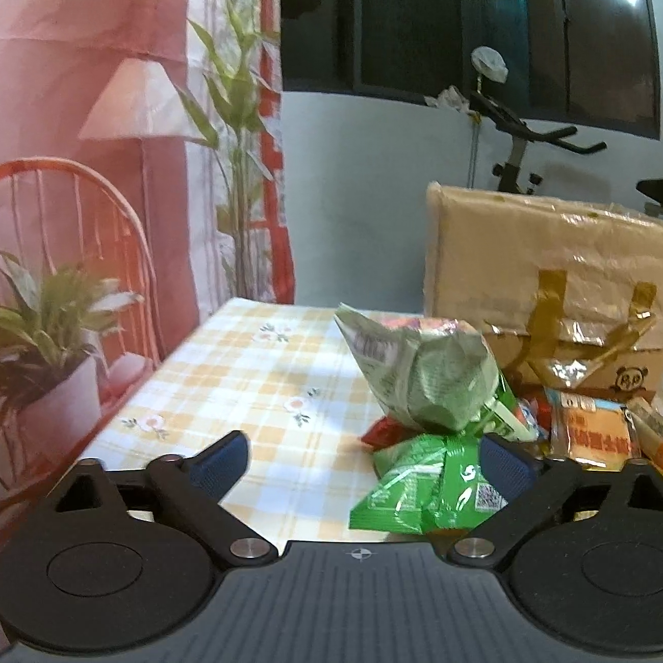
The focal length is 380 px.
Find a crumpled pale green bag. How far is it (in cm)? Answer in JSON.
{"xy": [422, 378], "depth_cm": 26.0}
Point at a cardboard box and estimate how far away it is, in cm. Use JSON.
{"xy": [563, 265], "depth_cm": 30.2}
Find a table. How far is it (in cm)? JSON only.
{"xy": [248, 367], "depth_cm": 46.3}
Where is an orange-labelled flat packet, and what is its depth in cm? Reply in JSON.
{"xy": [594, 434], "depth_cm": 27.4}
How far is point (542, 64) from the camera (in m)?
1.272
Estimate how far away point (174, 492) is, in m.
0.076
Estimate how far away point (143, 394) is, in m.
0.406
